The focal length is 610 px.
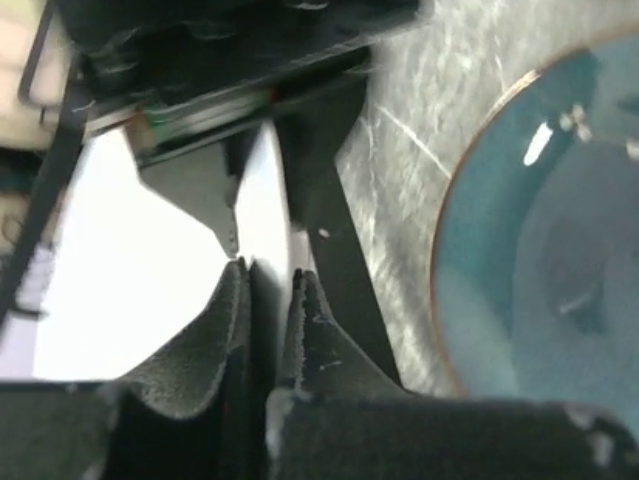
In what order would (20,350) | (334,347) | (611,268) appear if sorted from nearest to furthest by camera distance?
(334,347) → (611,268) → (20,350)

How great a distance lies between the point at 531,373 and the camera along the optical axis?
0.315 m

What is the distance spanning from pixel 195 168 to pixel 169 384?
0.241 ft

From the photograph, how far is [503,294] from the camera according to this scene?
34.4 cm

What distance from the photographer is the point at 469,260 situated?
36.2 cm

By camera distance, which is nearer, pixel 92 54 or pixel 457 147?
pixel 92 54

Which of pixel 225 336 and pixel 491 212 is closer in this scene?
pixel 225 336

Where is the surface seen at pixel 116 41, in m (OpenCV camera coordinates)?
(-0.040, -0.039, 0.116)

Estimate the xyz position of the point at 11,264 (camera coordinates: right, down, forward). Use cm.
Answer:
(-23.8, 1.8, 46.1)

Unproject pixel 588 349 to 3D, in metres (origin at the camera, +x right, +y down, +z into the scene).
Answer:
(0.130, 0.052, 0.298)

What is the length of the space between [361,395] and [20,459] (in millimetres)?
47

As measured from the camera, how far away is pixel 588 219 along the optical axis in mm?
313

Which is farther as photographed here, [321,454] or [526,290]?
[526,290]

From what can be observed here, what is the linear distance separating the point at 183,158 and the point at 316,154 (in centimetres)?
3.9

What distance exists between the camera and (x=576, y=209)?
320mm

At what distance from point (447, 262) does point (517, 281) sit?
45 millimetres

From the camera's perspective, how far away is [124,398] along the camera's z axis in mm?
36

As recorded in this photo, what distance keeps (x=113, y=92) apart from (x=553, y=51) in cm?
32.5

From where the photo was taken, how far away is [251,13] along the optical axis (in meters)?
0.125

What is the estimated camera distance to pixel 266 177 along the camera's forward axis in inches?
5.39

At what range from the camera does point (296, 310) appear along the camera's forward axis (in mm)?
111

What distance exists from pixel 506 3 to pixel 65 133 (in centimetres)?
31.5

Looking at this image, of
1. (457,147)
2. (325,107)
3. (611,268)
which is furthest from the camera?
(457,147)
